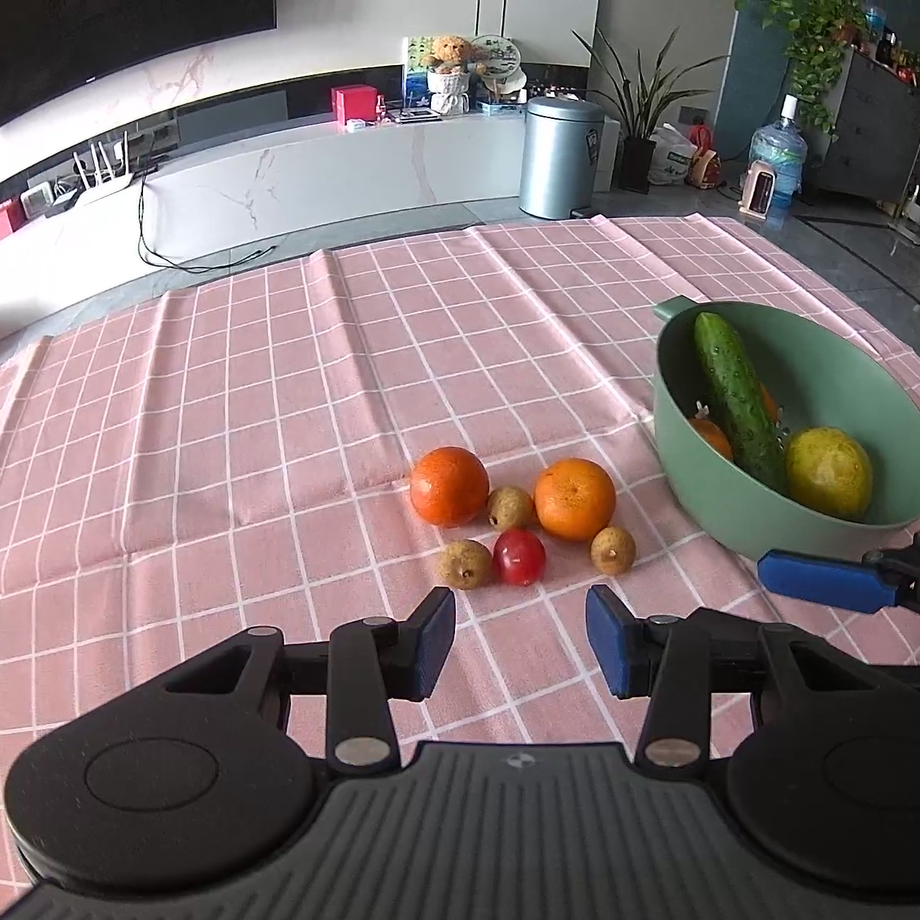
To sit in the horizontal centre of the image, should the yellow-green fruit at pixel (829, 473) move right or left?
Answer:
Left
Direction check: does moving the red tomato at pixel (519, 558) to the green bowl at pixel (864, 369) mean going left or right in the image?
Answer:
Right
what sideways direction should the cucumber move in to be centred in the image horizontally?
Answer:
Left
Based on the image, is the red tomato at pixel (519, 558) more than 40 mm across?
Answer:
No
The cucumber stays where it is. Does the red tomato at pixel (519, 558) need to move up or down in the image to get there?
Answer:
Up
